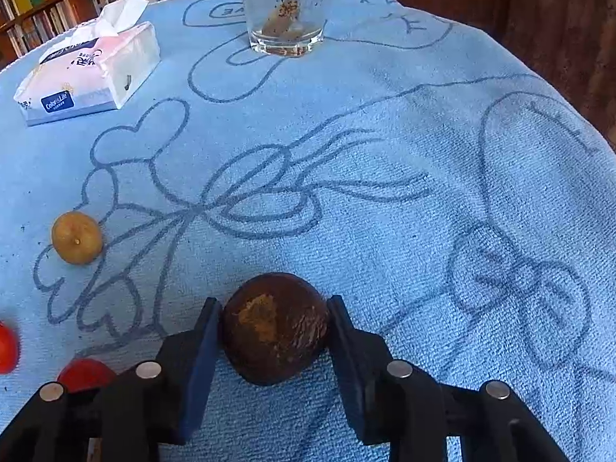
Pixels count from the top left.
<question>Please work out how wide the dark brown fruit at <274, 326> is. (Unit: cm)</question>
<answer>3.8 centimetres</answer>
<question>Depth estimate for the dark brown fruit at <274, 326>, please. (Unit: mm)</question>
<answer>102 millimetres</answer>
